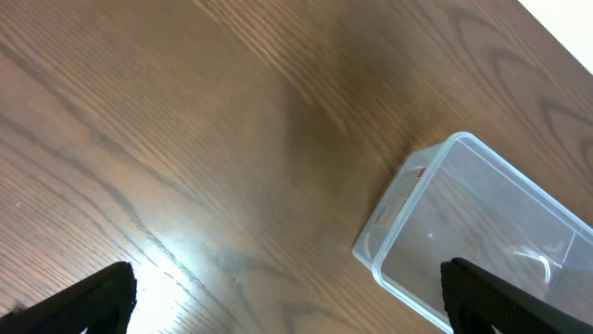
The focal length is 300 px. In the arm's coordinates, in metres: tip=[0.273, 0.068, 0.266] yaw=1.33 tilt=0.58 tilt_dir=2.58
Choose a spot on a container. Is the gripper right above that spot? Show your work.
Container: at (464, 209)
Where the gripper would land: (251, 214)
Offset right in the image ~ 0.294 m
Offset up in the image ~ 0.008 m
Image right, in the arm's axes = (cos(yaw), sin(yaw)) = (cos(1.33), sin(1.33)) = (0.238, 0.971)
Image up, in the arm's axes = (-sin(yaw), cos(yaw)) = (-0.971, 0.238)
Move = offset right * image right + offset up * image up = 0.294 * (0.238, 0.971) + 0.008 * (-0.971, 0.238) = (0.062, 0.287) m
New position = tip + move = (0.273, 0.068) + (0.062, 0.287) = (0.335, 0.355) m
Length of the move = sqrt(0.062**2 + 0.287**2) = 0.294 m
Lined up (within 0.02 m)? 0.294 >= 0.02, so no
